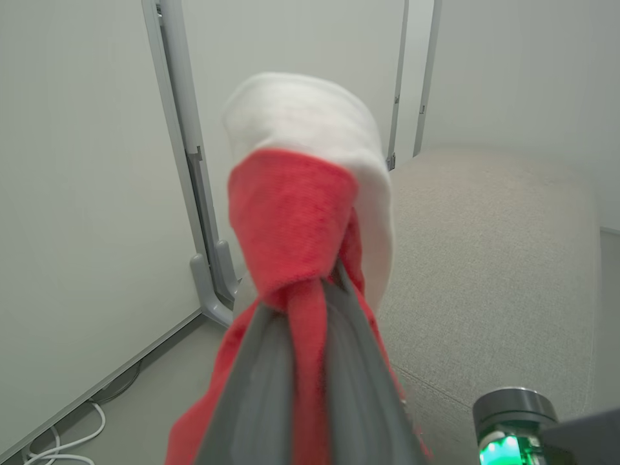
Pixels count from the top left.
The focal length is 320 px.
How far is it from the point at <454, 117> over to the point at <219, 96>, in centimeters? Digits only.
102

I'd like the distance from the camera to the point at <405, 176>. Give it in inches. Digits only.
35

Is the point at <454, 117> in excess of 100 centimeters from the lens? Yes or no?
yes

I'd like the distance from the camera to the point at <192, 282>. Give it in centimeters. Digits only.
82

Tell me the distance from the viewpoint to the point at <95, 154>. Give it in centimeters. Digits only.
55

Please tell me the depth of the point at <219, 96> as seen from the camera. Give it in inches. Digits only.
28

